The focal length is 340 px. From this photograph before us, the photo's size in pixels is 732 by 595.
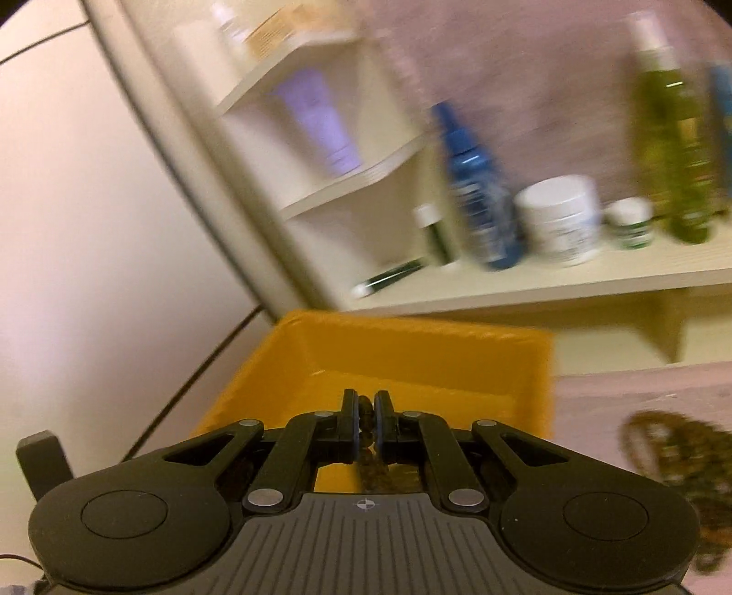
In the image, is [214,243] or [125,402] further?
[214,243]

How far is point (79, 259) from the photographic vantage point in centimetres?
33.3

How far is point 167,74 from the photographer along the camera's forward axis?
355 mm

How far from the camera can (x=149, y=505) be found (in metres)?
0.047

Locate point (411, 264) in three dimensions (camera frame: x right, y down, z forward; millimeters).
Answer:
(55, -56, 383)

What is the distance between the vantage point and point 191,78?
0.251m

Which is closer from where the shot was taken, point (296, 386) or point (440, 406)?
point (440, 406)

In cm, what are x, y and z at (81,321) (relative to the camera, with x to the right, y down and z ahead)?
(-36.5, 0.9, 33.3)

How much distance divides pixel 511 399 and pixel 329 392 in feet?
0.625

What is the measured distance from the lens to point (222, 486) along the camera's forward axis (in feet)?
0.198

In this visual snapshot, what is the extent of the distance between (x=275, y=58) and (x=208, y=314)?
1.219 ft

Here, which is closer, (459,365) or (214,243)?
(459,365)

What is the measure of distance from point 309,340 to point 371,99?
0.857 feet

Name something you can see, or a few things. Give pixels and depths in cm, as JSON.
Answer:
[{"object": "orange tray", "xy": [411, 352], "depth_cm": 32.0}]

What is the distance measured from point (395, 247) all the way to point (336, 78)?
0.211m

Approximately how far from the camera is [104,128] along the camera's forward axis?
1.127ft

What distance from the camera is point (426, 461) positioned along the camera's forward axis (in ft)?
0.239

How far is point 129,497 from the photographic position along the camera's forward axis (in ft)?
0.154
